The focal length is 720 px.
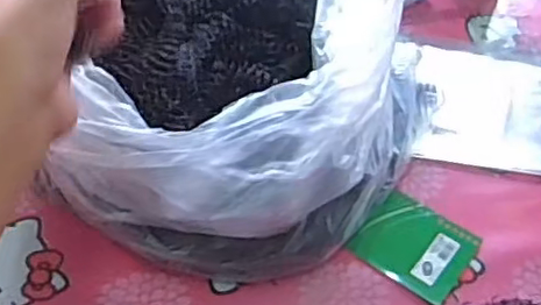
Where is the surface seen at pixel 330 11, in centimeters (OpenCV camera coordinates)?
(4.9, -11.3, 56.7)

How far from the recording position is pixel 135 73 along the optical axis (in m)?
0.485

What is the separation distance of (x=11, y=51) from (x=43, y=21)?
0.080ft

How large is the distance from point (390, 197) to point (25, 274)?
0.965ft

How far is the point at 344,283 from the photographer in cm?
55.3

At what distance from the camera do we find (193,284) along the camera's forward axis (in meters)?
0.541

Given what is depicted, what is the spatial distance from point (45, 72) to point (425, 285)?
355mm

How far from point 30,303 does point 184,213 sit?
146 mm

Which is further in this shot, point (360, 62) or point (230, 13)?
point (230, 13)

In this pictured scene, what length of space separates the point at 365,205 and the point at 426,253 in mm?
63

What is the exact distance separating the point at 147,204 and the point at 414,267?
22.3cm

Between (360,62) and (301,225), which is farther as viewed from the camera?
(301,225)

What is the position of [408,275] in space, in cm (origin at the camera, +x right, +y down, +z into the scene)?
(10.7, 9.5, 56.4)

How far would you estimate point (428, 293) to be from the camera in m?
0.553

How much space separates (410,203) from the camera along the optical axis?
609mm

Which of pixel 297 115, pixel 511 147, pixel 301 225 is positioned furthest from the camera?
pixel 511 147

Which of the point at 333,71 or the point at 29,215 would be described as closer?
the point at 333,71

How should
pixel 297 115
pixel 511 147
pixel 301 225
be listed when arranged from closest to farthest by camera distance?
1. pixel 297 115
2. pixel 301 225
3. pixel 511 147

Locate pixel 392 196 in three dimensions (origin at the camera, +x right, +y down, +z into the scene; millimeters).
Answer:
(103, 36, 607)

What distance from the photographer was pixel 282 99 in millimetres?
440

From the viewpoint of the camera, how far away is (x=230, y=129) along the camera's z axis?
1.449 ft

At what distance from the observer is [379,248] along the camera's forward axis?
1.891 ft

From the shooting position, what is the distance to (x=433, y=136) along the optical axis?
0.693 metres
